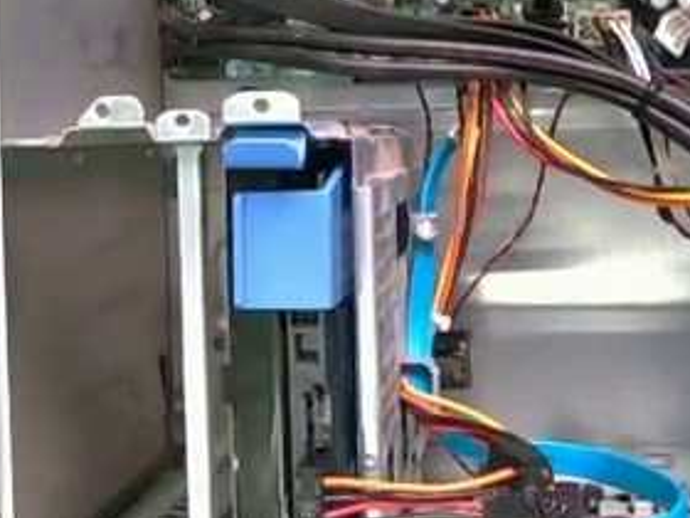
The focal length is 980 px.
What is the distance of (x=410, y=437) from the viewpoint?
269 millimetres

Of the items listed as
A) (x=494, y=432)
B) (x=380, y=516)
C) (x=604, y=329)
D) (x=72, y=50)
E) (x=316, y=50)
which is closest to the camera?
(x=380, y=516)

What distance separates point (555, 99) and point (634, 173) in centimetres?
4.1

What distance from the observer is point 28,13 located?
0.280 metres

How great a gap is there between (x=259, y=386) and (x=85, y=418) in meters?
0.103

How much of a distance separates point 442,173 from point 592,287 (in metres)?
0.086

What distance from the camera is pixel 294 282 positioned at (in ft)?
0.724

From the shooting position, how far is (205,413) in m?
0.233

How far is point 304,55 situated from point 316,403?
0.108 m

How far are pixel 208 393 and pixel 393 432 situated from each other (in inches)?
1.88

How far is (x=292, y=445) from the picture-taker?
23.1 cm

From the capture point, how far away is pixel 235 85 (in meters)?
0.369

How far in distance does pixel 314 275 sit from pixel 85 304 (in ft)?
0.405

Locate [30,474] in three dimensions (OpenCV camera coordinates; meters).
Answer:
(-0.081, 0.055, 0.274)

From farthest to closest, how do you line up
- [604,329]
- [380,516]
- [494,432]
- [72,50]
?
[604,329]
[72,50]
[494,432]
[380,516]

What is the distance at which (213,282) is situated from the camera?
233mm

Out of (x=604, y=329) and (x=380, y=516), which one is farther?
(x=604, y=329)

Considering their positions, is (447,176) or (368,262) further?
(447,176)

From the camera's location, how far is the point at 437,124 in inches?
14.11

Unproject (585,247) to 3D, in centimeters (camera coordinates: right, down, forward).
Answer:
(9.1, -0.4, 36.4)

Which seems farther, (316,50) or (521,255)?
(521,255)

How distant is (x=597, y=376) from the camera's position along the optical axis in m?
0.368

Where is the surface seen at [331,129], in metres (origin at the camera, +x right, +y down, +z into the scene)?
(-0.003, -0.030, 0.229)
